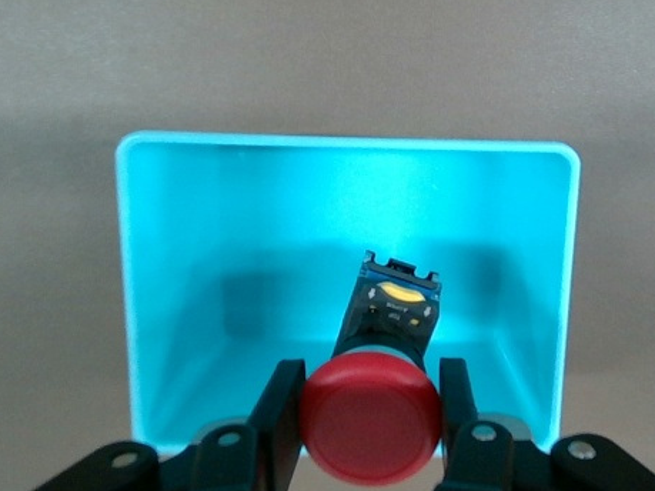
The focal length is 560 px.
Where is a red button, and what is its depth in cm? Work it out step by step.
Pixel: (368, 403)
Edge pixels: (370, 353), (370, 484)
Apparent span = 484 − 353 = 131 px
Actual span ≈ 3.5 cm
Distance = focal length × actual span ÷ apparent span = 560 × 3.5 ÷ 131 = 15.0 cm
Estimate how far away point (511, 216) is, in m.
0.235
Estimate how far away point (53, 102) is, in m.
0.232
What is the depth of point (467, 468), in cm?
10.2
